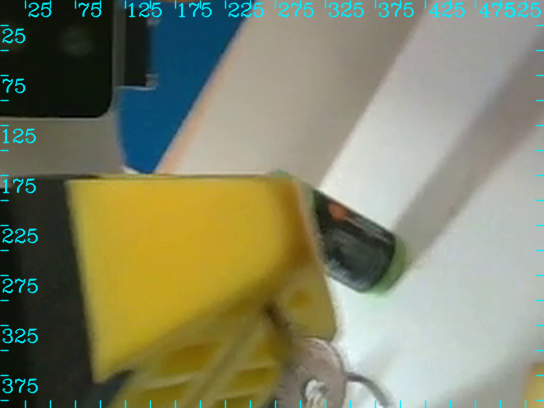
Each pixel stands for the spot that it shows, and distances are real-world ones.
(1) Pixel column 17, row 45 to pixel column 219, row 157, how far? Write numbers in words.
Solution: fifty-seven centimetres
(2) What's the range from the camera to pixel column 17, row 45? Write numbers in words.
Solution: nineteen centimetres
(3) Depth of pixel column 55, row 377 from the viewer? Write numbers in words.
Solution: fourteen centimetres
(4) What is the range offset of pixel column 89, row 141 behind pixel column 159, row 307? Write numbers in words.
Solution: eight centimetres
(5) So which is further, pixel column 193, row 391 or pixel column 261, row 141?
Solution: pixel column 261, row 141
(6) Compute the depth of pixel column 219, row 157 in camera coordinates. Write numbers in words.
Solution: seventy-six centimetres
